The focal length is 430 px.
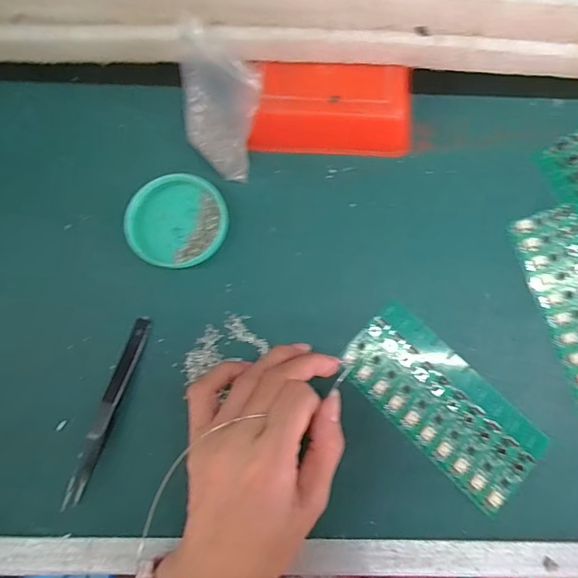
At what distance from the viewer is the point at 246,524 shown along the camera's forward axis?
9.23 inches

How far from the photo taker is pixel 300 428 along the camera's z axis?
9.70 inches

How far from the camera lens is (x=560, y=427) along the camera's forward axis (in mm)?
275

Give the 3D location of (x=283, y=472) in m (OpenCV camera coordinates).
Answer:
(-0.001, 0.093, 0.235)

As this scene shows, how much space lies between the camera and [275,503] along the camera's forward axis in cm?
23.4

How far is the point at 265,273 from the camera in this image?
0.321 m

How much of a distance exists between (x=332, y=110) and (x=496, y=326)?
191mm

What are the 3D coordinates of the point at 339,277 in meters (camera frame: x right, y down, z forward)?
(0.039, -0.010, 0.318)

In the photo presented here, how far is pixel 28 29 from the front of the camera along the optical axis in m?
0.311

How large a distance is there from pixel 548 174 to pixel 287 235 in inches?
8.15

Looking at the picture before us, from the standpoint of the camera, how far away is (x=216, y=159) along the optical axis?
0.328 m

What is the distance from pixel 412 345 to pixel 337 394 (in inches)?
2.65

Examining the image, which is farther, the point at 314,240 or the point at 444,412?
the point at 314,240

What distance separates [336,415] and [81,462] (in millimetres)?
160

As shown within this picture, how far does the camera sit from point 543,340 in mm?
284

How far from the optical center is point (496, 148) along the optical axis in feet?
1.028

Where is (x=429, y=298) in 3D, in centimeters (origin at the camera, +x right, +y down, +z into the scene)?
(10.3, 0.6, 30.4)

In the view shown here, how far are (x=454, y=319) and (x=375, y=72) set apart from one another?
0.184 m

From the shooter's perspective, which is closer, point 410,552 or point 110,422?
point 410,552

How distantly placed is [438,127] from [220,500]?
0.288 meters

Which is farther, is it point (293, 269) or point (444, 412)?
point (293, 269)
